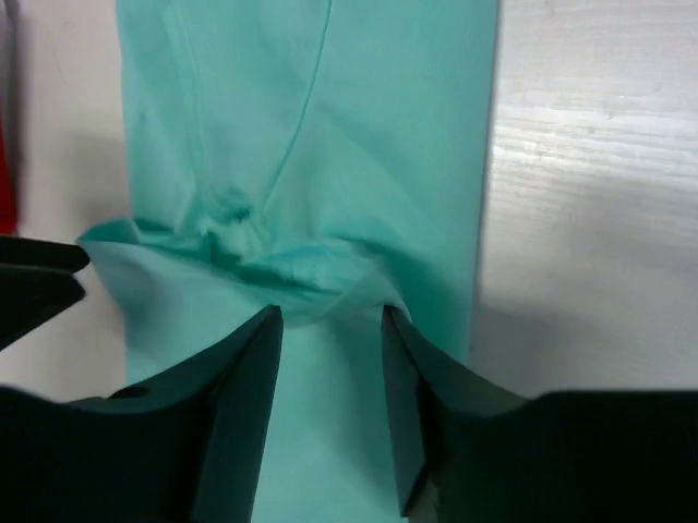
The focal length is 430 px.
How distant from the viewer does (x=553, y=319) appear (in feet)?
0.556

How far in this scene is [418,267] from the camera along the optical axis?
0.182m

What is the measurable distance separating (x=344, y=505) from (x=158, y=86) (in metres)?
0.251

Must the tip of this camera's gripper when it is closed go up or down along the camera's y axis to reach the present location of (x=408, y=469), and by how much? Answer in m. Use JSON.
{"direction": "down", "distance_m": 0.021}

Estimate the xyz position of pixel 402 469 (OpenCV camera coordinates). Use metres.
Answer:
(0.011, 0.042, 0.088)

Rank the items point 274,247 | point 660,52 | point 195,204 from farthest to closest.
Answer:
1. point 195,204
2. point 274,247
3. point 660,52

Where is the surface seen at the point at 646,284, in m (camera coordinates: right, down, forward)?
(0.107, 0.006, 0.152)

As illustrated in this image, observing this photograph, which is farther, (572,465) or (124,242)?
(124,242)

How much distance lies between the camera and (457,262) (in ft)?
0.581

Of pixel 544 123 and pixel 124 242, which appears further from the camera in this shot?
pixel 124 242

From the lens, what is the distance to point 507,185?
0.171m

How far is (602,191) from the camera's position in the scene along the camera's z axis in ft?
0.508

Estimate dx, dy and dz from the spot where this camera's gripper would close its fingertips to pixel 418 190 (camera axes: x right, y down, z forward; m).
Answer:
(0.035, -0.049, 0.029)

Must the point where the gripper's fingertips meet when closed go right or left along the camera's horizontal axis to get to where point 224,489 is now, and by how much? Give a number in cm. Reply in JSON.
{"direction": "left", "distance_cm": 1.7}

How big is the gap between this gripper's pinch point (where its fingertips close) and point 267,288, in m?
0.072

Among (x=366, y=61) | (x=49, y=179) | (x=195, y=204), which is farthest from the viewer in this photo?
(x=49, y=179)

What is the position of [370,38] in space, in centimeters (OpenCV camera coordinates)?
(0.9, -9.9, 18.4)

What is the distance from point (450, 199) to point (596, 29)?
0.077m

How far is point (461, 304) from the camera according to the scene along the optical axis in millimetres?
181

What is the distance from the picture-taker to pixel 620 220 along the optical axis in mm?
154

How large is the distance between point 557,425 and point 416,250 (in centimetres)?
15.0

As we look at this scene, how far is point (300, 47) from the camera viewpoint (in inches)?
7.75

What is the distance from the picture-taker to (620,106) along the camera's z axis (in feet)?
0.488

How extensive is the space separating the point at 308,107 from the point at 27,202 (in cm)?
30.6

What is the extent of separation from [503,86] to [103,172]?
0.273 metres

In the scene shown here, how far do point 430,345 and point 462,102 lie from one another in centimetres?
11.1

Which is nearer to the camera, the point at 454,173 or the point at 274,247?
the point at 454,173
